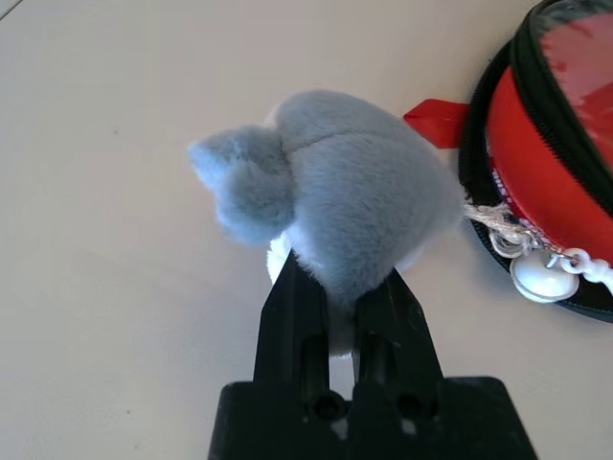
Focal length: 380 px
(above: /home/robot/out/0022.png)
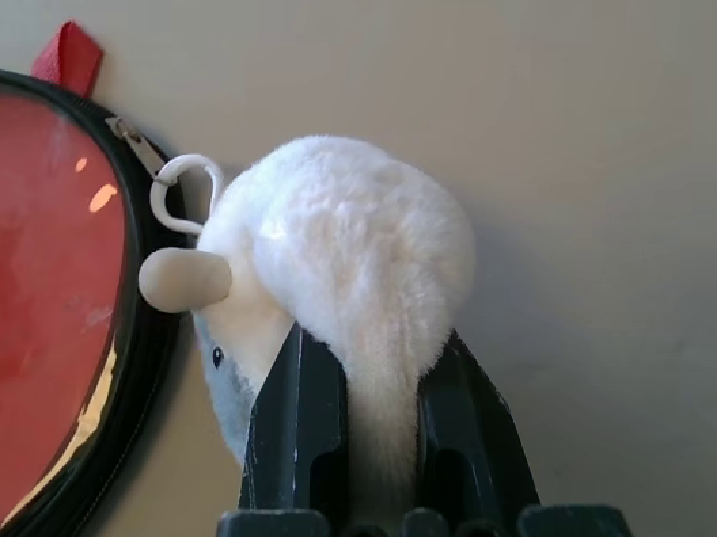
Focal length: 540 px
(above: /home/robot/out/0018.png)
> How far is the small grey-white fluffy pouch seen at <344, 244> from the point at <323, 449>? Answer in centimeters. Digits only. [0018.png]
4.1
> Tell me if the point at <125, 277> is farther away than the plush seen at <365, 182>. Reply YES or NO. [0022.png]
YES
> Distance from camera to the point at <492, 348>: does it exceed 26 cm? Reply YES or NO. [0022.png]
NO
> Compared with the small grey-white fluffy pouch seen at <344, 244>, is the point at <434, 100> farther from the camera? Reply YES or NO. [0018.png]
YES
